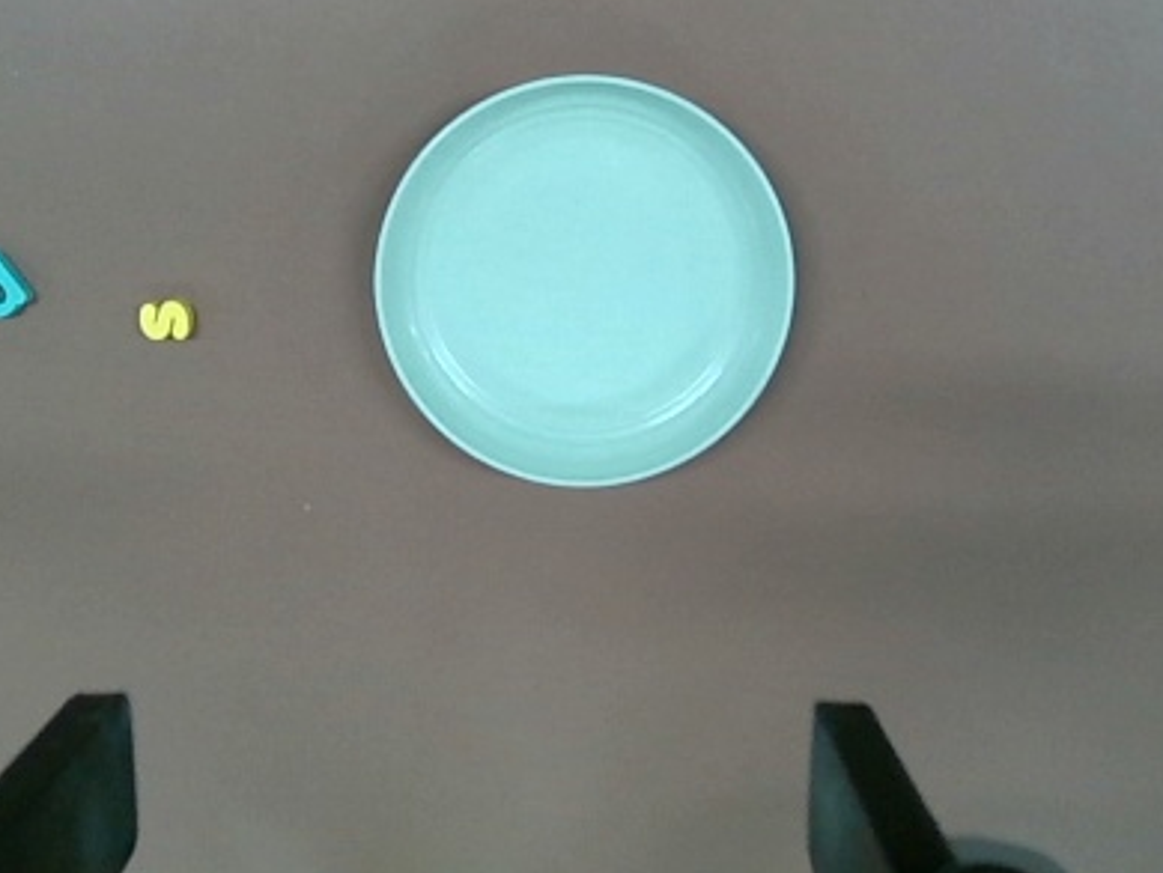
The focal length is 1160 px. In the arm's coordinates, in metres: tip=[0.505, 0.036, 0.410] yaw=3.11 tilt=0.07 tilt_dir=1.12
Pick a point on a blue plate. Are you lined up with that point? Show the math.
Blue plate: at (582, 272)
Spot straight below the gripper: (552, 281)
Gap right in the image ≈ 0.016 m
Gap up in the image ≈ 0.005 m
Image right, in the arm's axes = (cos(yaw), sin(yaw)) = (cos(3.11), sin(3.11)) = (-1.000, 0.032)
Image up, in the arm's axes = (-sin(yaw), cos(yaw)) = (-0.032, -1.000)
Move = gap right × image right + gap up × image up = 0.016 × (-1.000, 0.032) + 0.005 × (-0.032, -1.000) = (-0.016, -0.004) m
Target = tip + move = (0.505, 0.036) + (-0.016, -0.004) = (0.489, 0.032) m
Length of the move = √((-0.016)² + (-0.004)²) = 0.016 m
Lined up (within 0.02 m)? 0.016 < 0.02, so yes
